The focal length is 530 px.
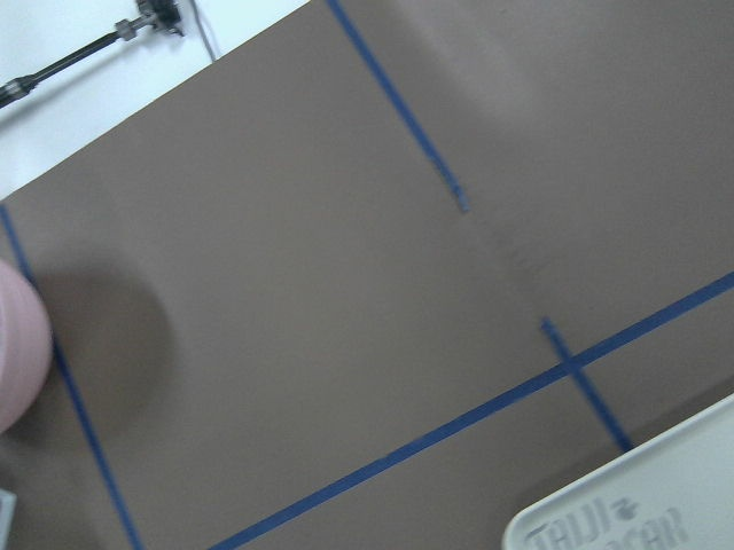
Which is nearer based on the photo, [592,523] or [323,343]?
[592,523]

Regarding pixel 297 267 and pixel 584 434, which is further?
pixel 297 267

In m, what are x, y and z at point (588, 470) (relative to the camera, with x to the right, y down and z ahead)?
(0.164, 0.142, 0.394)

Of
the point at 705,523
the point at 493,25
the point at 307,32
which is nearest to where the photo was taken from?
the point at 705,523

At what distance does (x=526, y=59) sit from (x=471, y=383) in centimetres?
27.4

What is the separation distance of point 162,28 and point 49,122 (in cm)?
16.6

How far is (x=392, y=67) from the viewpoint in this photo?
1.556 feet

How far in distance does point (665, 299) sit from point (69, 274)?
0.524 meters

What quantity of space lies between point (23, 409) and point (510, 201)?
46.2 centimetres

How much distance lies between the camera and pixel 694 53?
0.421 meters

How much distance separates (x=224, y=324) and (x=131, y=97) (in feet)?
0.970

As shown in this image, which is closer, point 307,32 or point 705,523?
point 705,523

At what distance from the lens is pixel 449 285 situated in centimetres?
43.6

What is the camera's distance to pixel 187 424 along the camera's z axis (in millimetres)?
467

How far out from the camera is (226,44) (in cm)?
57.0

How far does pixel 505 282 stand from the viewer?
42.6cm

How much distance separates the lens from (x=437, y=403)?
424 millimetres

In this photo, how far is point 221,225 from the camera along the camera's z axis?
48.7 cm

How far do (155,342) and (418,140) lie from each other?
0.296 metres

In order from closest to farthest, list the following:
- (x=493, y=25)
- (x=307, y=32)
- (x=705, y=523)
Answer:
(x=705, y=523)
(x=493, y=25)
(x=307, y=32)

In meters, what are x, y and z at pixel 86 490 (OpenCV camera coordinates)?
(-0.253, 0.192, 0.478)

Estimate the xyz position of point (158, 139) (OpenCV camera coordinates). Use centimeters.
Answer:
(-20.1, -13.4, 51.4)

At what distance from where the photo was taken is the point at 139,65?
590 millimetres
